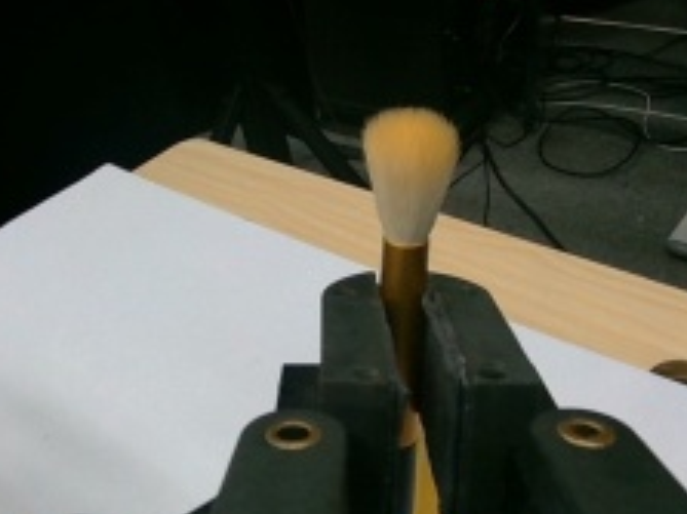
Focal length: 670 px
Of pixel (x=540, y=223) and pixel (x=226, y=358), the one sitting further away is pixel (x=540, y=223).
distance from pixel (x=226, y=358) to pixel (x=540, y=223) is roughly 1.22 meters
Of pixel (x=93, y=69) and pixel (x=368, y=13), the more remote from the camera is pixel (x=368, y=13).
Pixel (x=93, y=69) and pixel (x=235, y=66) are 0.33 meters apart.
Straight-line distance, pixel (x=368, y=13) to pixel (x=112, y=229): 1.24 meters.
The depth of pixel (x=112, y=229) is 0.58 meters.
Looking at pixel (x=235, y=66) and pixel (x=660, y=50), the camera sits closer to pixel (x=235, y=66).
